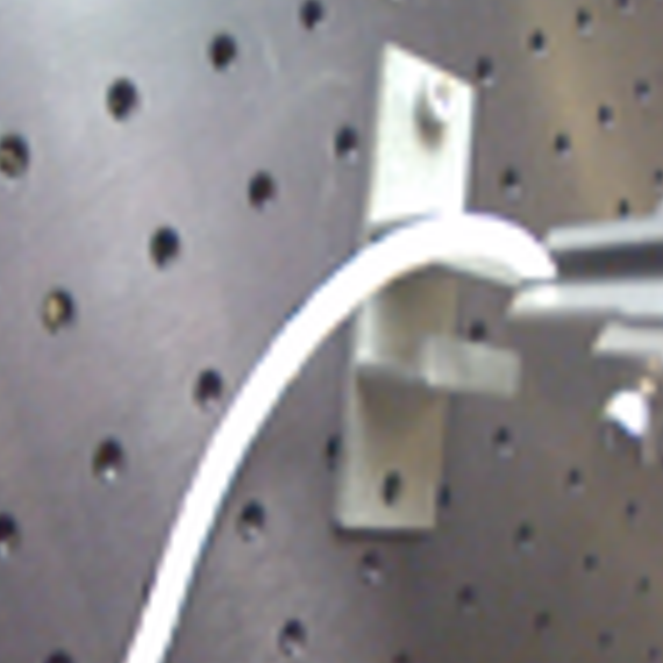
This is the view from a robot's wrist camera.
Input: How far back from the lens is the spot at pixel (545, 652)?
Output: 21.9 centimeters.
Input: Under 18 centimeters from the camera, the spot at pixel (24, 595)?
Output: Yes.
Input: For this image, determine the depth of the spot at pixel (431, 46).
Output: 18.9 centimeters.
